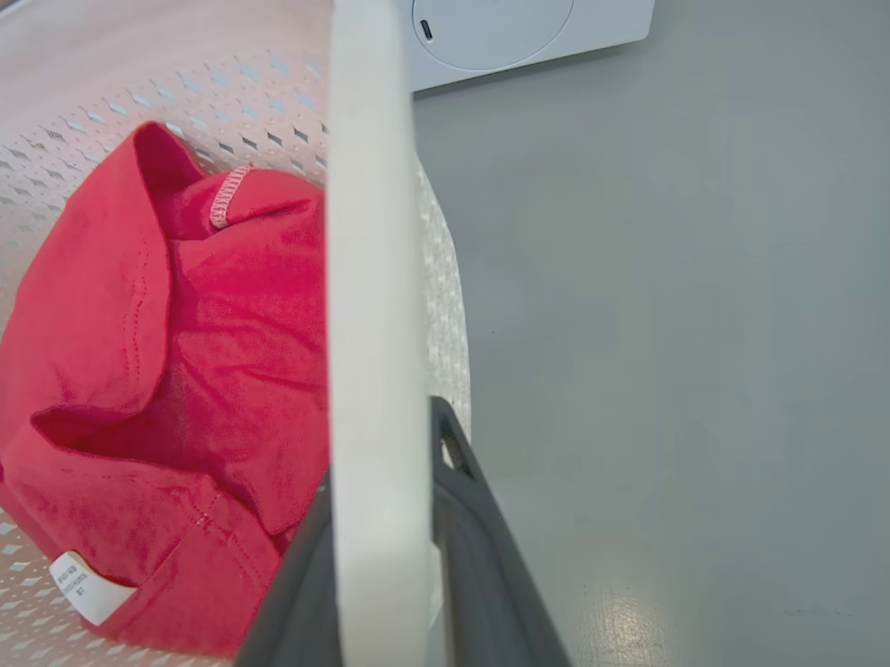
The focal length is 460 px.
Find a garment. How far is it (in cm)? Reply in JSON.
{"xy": [158, 422], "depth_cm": 16.3}
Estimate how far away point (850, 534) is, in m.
0.142
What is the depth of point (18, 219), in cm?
21.1
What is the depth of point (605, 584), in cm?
16.9
